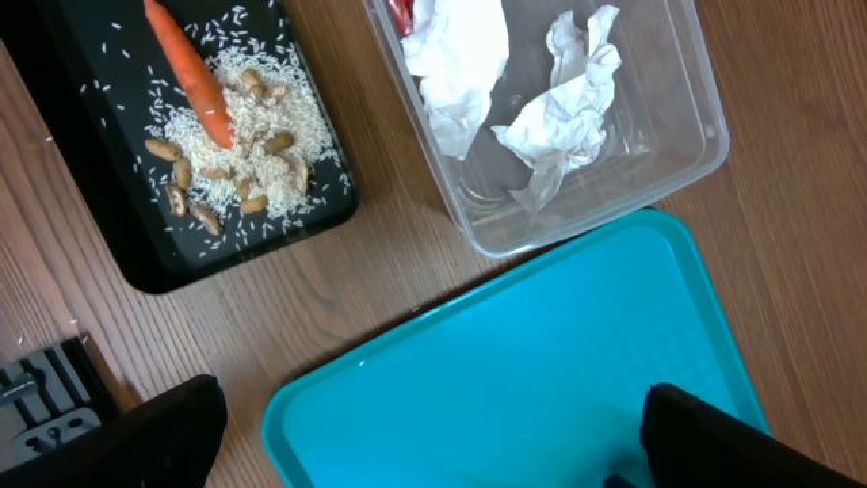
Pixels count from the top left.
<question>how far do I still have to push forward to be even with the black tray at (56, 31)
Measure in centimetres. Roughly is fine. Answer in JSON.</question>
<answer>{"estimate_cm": 29}</answer>
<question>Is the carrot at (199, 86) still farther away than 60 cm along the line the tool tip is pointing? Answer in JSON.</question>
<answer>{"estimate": false}</answer>
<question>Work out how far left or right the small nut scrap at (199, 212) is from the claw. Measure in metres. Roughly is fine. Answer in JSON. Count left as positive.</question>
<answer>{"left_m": 0.19}</answer>
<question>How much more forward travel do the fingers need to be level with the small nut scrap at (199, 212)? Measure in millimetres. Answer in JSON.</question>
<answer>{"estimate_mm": 255}</answer>
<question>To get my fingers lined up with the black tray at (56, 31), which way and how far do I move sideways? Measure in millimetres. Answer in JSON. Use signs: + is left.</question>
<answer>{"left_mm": 286}</answer>
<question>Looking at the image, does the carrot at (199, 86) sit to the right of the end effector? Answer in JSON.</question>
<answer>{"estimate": false}</answer>
